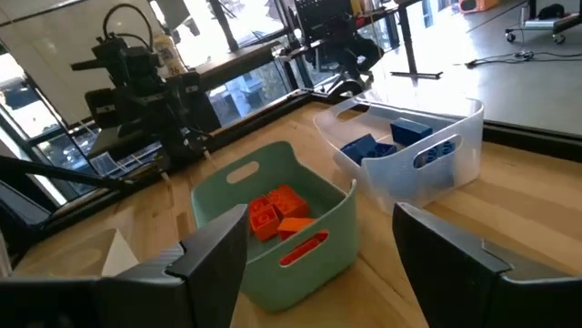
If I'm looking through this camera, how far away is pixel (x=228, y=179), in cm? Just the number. 42
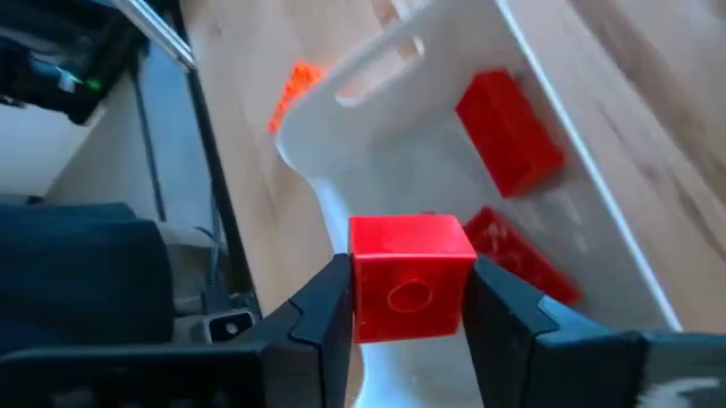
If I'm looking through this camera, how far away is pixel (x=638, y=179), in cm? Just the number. 19
